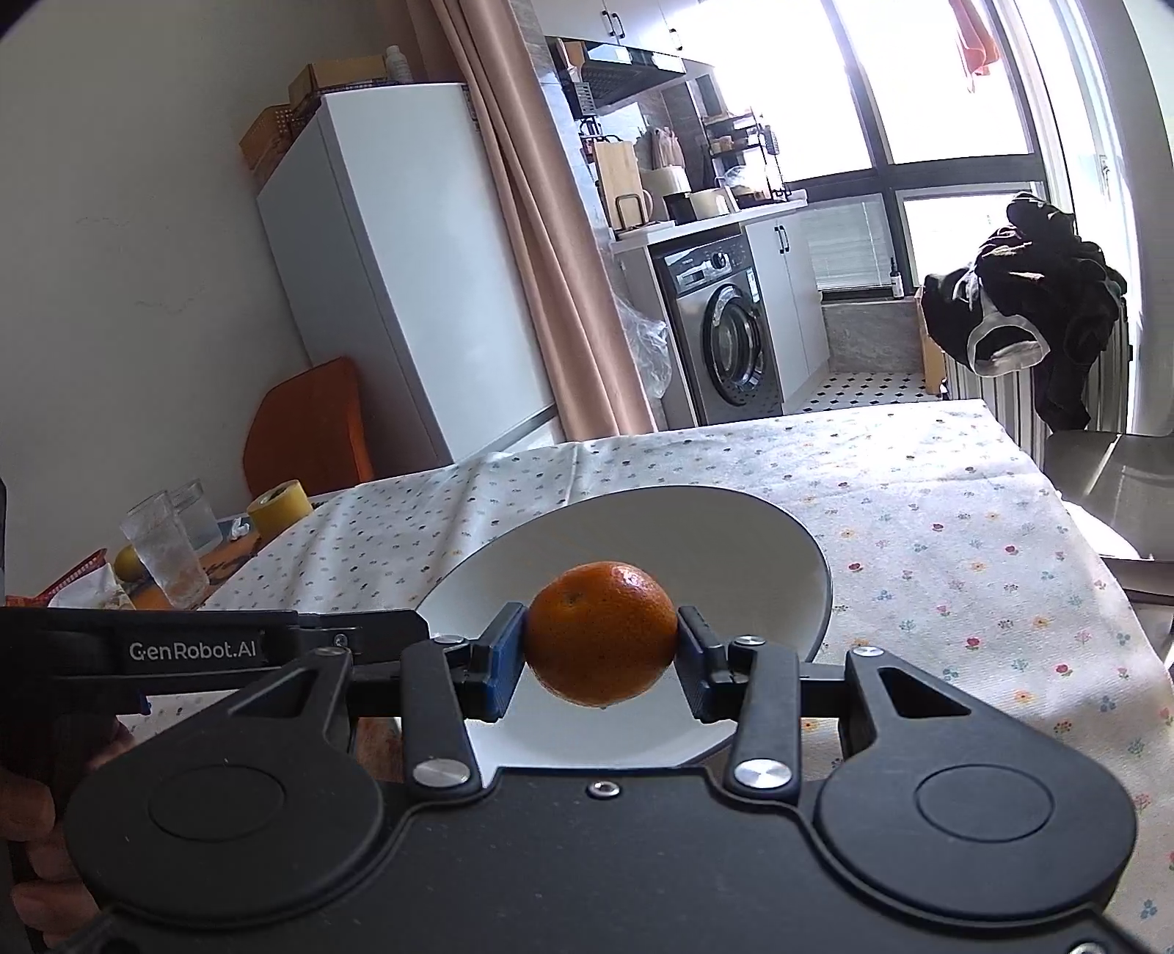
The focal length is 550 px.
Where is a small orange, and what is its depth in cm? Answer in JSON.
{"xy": [601, 627], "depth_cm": 12.3}
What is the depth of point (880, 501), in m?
0.302
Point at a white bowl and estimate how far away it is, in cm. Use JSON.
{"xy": [727, 555], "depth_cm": 27.6}
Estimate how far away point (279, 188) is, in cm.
103.7
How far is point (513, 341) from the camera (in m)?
1.225
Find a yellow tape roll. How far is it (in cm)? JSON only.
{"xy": [279, 508], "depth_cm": 57.4}
